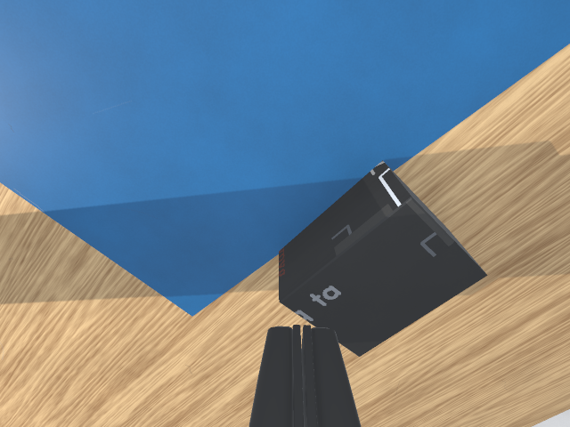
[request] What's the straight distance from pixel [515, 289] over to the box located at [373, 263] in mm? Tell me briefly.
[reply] 136 mm
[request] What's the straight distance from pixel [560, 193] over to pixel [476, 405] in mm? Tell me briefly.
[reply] 205 mm
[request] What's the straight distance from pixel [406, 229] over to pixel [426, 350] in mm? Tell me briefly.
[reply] 155 mm
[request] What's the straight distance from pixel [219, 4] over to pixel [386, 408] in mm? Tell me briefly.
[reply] 319 mm
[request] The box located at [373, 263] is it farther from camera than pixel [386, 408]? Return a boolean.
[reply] false
